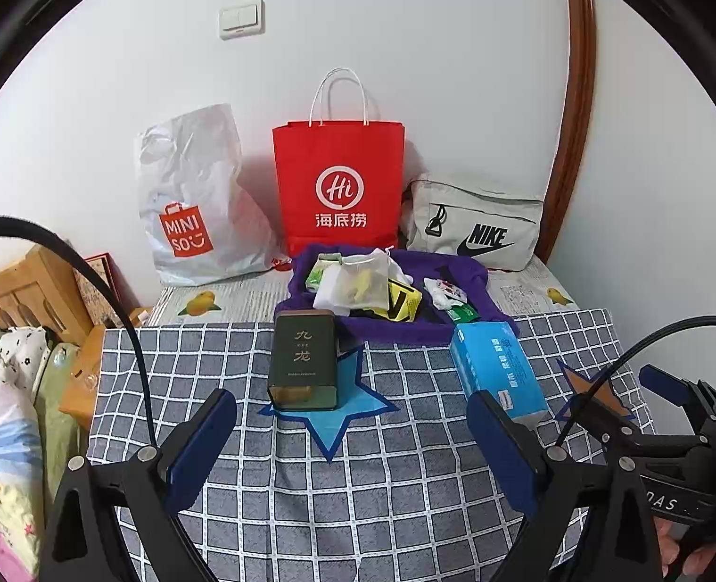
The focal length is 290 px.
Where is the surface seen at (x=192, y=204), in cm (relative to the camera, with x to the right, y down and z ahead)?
(-26.1, -14.1, 39.2)

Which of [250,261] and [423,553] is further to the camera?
[250,261]

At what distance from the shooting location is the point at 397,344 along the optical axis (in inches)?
16.68

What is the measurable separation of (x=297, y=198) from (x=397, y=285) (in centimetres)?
24.4

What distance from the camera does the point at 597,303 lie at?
576 mm

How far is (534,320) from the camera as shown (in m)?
0.453

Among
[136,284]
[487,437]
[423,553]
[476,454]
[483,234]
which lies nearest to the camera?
[487,437]

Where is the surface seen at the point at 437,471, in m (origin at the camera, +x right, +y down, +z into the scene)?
(0.091, 0.200, 0.271)

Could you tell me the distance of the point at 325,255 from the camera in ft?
1.733

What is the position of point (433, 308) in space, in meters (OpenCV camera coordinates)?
(0.128, 0.029, 0.480)

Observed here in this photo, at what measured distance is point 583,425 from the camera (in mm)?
114

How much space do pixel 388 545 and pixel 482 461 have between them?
0.148 metres

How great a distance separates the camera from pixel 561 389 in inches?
13.83

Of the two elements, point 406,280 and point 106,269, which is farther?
point 106,269

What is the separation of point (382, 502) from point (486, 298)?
36.0 cm

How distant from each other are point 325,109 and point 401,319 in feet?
1.452

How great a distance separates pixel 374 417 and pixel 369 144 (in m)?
0.424

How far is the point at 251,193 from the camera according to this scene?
0.592 m

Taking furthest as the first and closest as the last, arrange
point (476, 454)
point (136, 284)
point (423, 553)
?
point (136, 284) > point (476, 454) > point (423, 553)

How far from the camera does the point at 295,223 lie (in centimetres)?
54.4

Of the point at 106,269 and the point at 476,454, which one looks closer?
the point at 476,454

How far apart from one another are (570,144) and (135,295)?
4.313 feet

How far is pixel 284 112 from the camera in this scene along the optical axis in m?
0.498
